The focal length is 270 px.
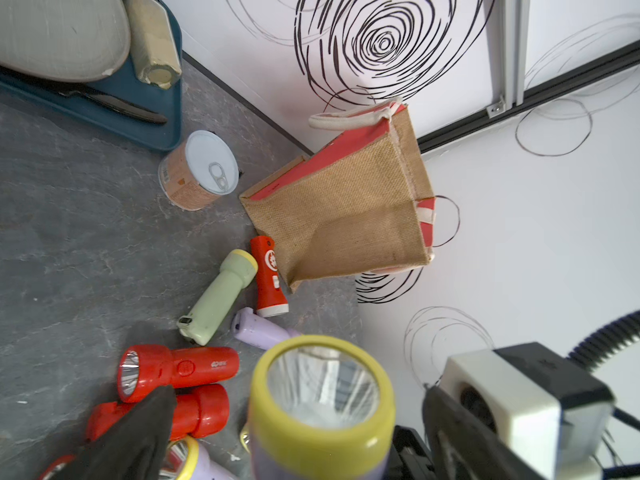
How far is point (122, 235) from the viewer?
0.27 meters

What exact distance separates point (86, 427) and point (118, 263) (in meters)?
0.14

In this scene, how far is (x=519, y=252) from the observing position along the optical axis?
0.60 meters

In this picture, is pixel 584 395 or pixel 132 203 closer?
pixel 584 395

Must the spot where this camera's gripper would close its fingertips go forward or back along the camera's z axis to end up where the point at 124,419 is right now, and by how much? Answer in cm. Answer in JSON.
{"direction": "back", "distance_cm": 2.5}

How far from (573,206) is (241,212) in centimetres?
64.0

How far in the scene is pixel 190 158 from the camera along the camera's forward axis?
29.0 centimetres

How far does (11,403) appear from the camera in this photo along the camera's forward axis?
0.18 m

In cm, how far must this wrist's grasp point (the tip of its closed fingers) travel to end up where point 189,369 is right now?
21.5

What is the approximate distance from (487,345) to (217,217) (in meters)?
0.60

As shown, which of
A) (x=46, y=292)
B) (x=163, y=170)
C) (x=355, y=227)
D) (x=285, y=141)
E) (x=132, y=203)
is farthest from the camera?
(x=285, y=141)

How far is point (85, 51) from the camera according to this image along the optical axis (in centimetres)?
25.8

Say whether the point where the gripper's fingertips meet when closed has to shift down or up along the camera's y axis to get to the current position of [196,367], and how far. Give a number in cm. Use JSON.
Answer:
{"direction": "down", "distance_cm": 7.1}

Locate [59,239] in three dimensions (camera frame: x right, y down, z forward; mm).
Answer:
(-234, 0, 222)

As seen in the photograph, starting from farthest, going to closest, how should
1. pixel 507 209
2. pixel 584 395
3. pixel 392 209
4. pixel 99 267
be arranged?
pixel 507 209 → pixel 392 209 → pixel 99 267 → pixel 584 395

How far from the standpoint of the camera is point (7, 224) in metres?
0.20

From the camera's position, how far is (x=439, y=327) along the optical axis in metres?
0.66

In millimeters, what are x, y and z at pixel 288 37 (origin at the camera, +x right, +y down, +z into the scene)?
(-54, -311, 440)

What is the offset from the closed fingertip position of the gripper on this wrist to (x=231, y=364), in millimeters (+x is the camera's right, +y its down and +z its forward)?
(-96, 84, 207)

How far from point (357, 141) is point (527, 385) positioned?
30.2cm

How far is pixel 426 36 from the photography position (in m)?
0.48

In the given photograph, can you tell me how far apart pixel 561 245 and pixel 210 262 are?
0.66 m

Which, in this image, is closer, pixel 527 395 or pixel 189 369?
pixel 527 395

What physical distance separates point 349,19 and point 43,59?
0.40 meters

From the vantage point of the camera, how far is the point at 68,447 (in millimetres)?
198

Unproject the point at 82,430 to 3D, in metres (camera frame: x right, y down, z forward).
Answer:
(-0.200, 0.150, 0.207)
